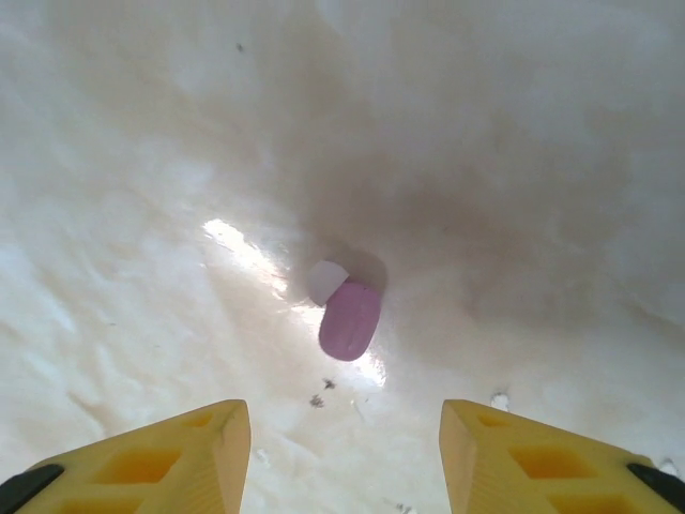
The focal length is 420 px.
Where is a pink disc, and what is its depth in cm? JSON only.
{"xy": [353, 307], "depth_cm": 11.1}
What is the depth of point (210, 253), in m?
0.121
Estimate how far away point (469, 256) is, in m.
0.109
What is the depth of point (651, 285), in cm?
10.4
